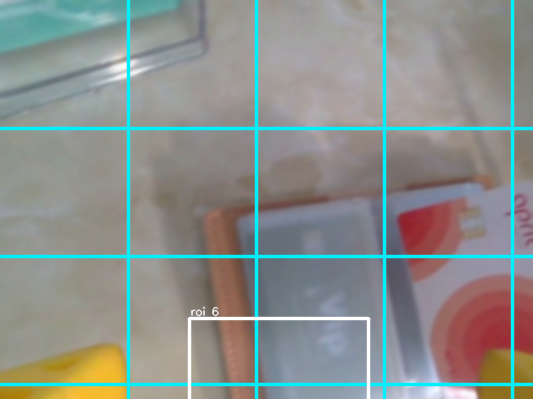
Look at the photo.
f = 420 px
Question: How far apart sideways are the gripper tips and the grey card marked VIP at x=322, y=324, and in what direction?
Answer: 0.8 centimetres to the right

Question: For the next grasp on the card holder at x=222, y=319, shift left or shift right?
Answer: left

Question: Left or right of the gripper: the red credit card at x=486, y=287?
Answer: right

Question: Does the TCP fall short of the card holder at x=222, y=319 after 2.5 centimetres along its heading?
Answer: yes

